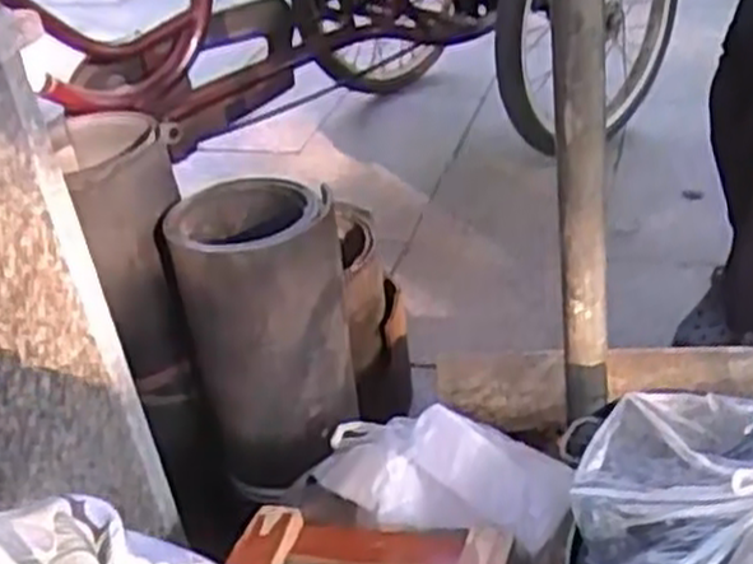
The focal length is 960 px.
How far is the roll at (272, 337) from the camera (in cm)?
90.8
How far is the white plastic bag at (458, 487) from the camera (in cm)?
79.9
